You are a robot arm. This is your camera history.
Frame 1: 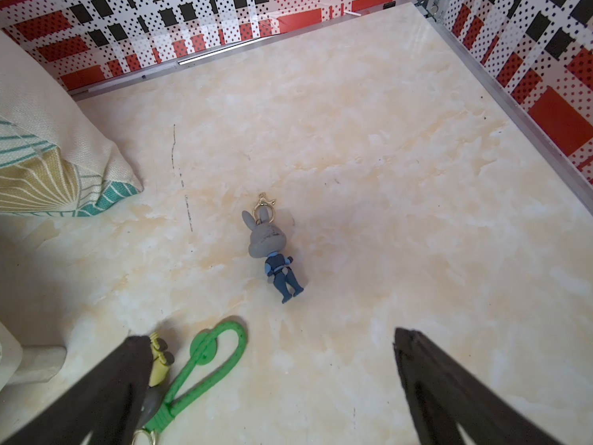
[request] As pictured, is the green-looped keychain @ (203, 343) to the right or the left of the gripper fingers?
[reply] Left
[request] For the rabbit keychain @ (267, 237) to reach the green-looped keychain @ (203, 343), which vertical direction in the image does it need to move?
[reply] Down
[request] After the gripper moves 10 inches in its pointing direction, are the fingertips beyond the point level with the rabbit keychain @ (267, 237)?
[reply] Yes
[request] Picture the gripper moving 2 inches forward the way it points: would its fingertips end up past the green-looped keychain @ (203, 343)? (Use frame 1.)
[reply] No
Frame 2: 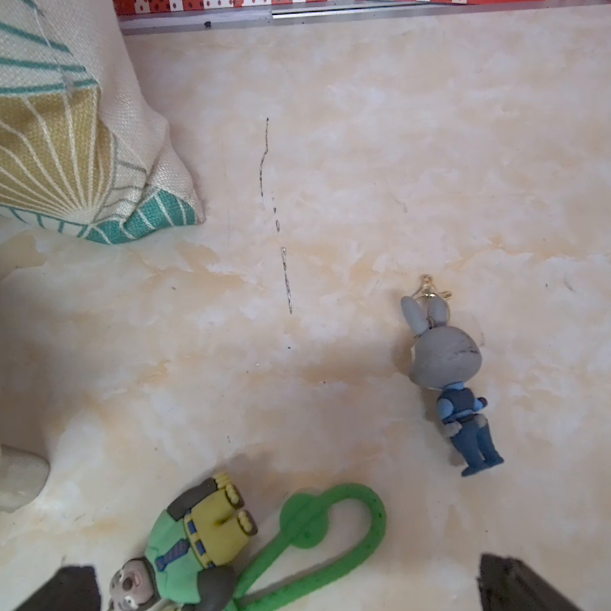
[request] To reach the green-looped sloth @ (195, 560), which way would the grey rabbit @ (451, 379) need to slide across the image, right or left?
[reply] Left
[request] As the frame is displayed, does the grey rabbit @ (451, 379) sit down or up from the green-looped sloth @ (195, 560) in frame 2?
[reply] Up
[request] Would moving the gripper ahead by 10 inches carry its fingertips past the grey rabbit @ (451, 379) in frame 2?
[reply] Yes
